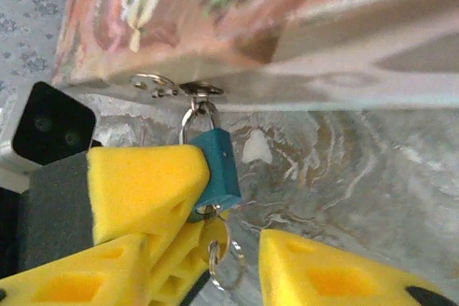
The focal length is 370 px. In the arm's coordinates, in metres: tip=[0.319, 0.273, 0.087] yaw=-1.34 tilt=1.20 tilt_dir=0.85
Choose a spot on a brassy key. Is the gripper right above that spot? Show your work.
Brassy key: at (214, 241)
Where the gripper would land: (368, 253)
Offset right in the picture ≈ -0.028 m
Offset up in the picture ≈ 0.004 m
Picture right, in the arm's axes = (cos(yaw), sin(yaw)) = (cos(-1.34), sin(-1.34)) = (0.229, -0.973)
Picture up, in the arm's axes = (-sin(yaw), cos(yaw)) = (0.973, 0.229)
Move = offset right × picture right + offset up × picture up = -0.028 × (0.229, -0.973) + 0.004 × (0.973, 0.229) = (-0.003, 0.028) m
Target = tip + move = (0.319, 0.273) + (-0.003, 0.028) = (0.316, 0.301) m
Length of the move = √((-0.003)² + 0.028²) = 0.028 m
Lined up (within 0.02 m)? 0.028 ≥ 0.02, so no
